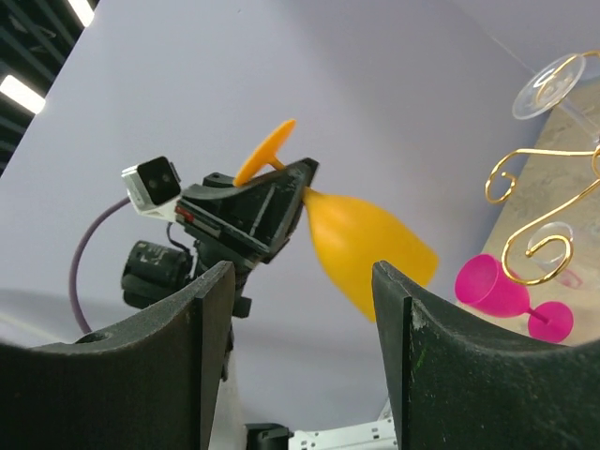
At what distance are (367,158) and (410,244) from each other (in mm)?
522

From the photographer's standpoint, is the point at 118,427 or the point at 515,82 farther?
the point at 515,82

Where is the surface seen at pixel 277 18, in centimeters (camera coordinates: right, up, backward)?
(-5.7, 42.9, -73.9)

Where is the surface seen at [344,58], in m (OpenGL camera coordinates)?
(0.080, 0.361, -0.771)

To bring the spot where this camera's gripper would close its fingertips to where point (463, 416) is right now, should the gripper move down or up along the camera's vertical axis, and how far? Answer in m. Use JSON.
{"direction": "down", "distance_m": 0.019}

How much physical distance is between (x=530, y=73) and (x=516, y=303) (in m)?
0.629

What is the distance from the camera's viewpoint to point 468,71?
833 mm

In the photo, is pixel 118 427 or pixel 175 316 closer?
pixel 118 427

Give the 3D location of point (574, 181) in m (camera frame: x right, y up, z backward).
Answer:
(0.506, 0.092, -0.687)

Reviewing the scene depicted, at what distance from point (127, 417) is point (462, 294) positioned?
1.915 feet

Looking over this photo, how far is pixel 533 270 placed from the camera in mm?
671

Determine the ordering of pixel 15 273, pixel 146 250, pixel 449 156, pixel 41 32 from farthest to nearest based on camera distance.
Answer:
pixel 41 32 > pixel 449 156 > pixel 15 273 > pixel 146 250

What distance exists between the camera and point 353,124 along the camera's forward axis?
788mm

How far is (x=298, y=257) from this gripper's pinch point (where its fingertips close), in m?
0.634

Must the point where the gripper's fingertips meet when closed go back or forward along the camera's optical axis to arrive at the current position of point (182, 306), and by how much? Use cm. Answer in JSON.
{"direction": "back", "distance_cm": 5.3}

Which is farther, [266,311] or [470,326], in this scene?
[266,311]

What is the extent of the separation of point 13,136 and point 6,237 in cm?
250.6

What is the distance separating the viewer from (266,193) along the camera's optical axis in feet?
1.040

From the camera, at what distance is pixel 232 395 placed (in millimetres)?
462

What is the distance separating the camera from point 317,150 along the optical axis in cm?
77.7

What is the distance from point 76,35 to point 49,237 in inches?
104.08

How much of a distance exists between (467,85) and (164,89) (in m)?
0.659

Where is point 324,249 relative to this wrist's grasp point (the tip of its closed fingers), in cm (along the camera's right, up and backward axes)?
(1.7, -0.1, -15.9)

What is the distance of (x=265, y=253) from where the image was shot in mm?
325

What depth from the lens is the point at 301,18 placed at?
747 millimetres

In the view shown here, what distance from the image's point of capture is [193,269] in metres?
0.382

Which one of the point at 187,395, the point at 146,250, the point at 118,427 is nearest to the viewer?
the point at 118,427
